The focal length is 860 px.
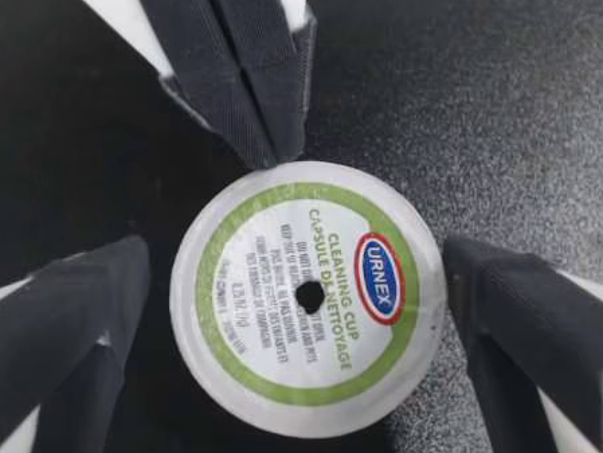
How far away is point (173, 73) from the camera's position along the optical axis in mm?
133

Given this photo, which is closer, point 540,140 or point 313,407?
point 313,407

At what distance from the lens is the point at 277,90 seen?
138mm

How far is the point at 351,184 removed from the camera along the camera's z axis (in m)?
0.135

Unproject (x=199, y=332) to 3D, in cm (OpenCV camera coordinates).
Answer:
(-1.6, 1.6, 13.1)

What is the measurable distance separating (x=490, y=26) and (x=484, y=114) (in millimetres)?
21

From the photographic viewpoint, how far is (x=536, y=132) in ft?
0.613

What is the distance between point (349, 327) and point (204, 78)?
45mm

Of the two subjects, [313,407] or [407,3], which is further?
[407,3]

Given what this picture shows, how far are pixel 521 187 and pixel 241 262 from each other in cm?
7.8

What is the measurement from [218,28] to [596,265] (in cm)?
9.9

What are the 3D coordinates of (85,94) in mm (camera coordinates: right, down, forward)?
(-47, -29, 187)

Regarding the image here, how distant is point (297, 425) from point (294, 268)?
0.024 m

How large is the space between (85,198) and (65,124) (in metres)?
0.017

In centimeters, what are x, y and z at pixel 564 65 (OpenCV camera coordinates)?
(5.9, -3.6, 19.0)

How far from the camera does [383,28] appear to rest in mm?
191

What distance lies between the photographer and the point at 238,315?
0.131 meters

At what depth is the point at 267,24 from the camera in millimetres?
128

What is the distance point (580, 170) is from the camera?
0.608ft

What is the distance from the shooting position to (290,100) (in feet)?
0.457

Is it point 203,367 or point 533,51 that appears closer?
point 203,367
